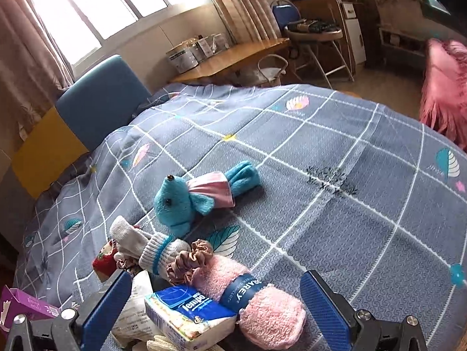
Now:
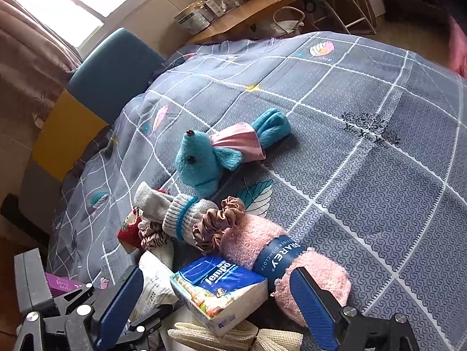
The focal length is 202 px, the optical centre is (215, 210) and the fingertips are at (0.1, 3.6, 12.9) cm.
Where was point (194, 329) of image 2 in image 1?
[170, 344]
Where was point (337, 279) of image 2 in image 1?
[293, 308]
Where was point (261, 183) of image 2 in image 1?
[229, 228]
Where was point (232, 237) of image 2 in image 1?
[202, 274]
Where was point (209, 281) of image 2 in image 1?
[186, 308]
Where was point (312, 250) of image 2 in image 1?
[272, 286]
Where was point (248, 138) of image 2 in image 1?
[221, 187]
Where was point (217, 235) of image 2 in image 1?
[188, 272]
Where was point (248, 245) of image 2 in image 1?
[216, 281]
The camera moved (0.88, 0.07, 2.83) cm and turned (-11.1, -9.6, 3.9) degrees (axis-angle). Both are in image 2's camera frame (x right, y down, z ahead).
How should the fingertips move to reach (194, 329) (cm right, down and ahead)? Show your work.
In image 1: (170, 344)
Lens distortion: too large to triangulate
Depth ≈ 13.8 cm
Right of the camera ≈ -1.6 cm
Down from the camera ≈ 9.2 cm
From the fingertips = (right, down, depth) - fingertips = (-1.6, 9.2, 13.8) - (0.1, 3.6, 12.9) = (-1.7, 5.6, 0.9) cm
Would closing now pinch that exact spot? no
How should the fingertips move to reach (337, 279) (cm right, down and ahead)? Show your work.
In image 1: (293, 308)
Lens distortion: too large to triangulate
Depth ≈ 11.1 cm
Right of the camera ≈ 8.1 cm
Down from the camera ≈ 4.5 cm
From the fingertips = (right, down, depth) - fingertips = (8.1, 4.5, 11.1) - (0.1, 3.6, 12.9) = (8.0, 0.9, -1.8) cm
Would closing now pinch that exact spot? no
